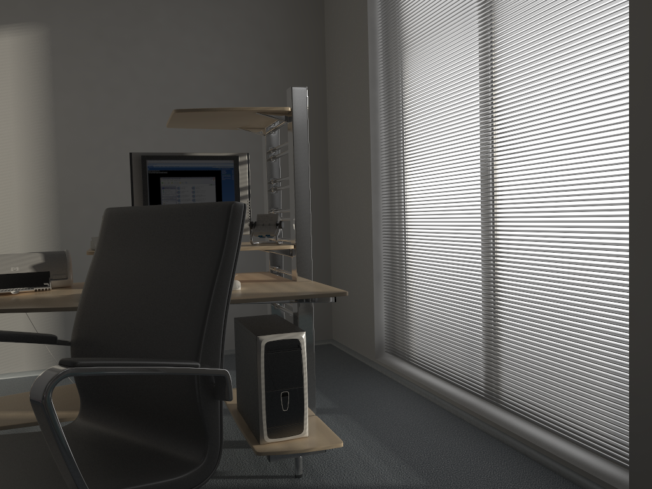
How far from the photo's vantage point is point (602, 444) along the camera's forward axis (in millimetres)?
2074

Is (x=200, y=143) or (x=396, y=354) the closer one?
(x=396, y=354)

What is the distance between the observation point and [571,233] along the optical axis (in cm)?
233

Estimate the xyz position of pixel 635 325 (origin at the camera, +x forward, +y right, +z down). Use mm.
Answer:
(1839, 1007, 262)

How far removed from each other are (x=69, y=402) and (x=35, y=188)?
1989 mm

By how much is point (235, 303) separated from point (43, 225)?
2.44 meters

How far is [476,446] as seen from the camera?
2434 millimetres

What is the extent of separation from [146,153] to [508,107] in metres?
1.60

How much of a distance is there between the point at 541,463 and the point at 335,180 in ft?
8.56

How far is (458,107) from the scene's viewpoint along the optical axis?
2.84m

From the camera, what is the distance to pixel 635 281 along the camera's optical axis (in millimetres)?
1834

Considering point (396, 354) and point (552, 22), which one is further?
point (396, 354)

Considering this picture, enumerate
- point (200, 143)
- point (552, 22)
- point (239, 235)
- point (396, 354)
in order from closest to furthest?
point (239, 235) < point (552, 22) < point (396, 354) < point (200, 143)

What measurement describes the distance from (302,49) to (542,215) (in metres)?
2.67

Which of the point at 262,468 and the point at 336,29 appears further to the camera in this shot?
the point at 336,29

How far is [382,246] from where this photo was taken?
3.72 metres

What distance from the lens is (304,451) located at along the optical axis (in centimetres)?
212

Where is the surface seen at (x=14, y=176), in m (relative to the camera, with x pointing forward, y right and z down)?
(3.70, -2.04, -0.44)

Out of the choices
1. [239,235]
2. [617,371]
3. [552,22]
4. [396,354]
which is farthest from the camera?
[396,354]

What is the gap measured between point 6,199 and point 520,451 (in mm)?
3398

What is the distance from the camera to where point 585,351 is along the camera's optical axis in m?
2.28

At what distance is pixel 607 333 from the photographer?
6.63 ft

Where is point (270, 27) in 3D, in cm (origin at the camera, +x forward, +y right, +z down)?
(425, -41, -164)
